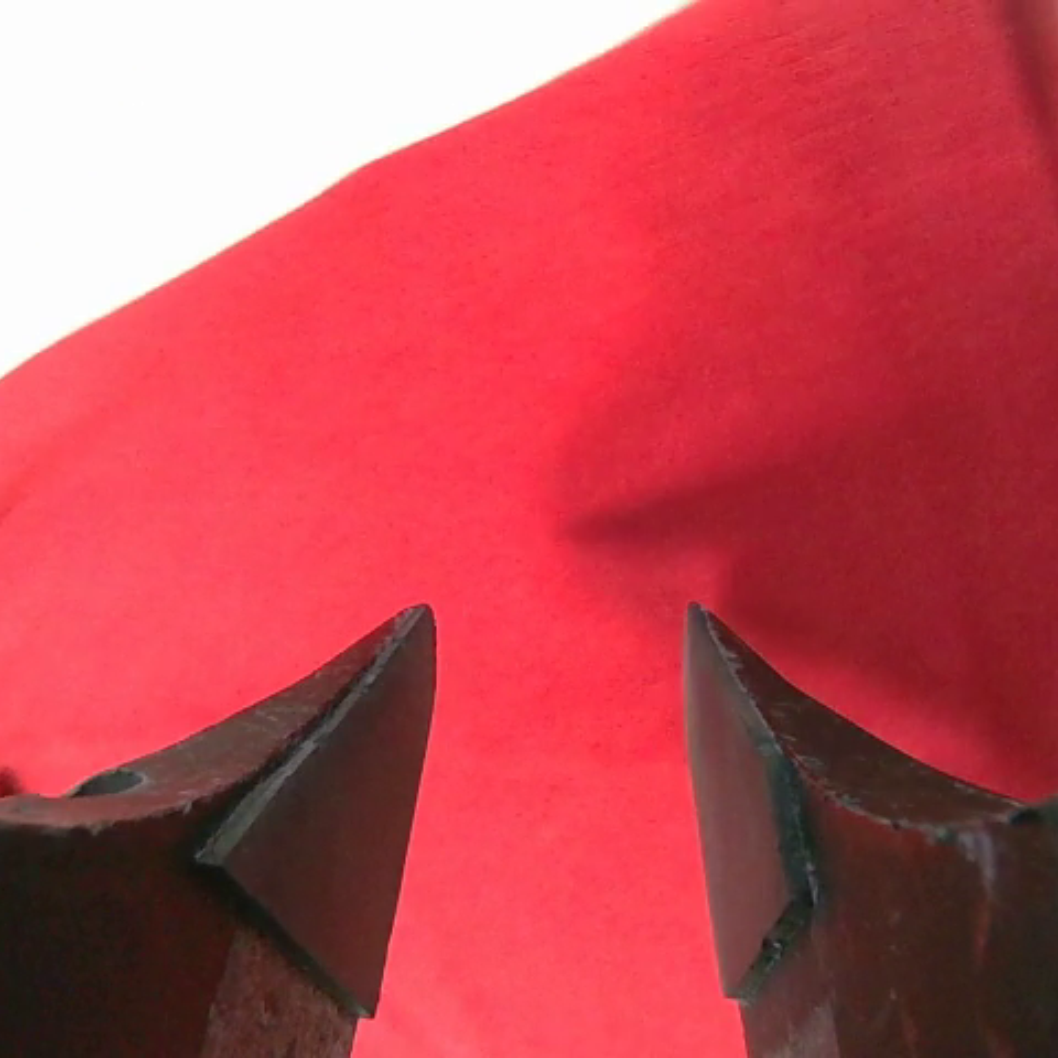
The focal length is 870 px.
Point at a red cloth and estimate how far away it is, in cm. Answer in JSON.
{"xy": [732, 325], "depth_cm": 13.4}
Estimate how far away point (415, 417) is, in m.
0.17
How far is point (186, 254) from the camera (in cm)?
18.2
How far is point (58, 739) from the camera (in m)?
0.29
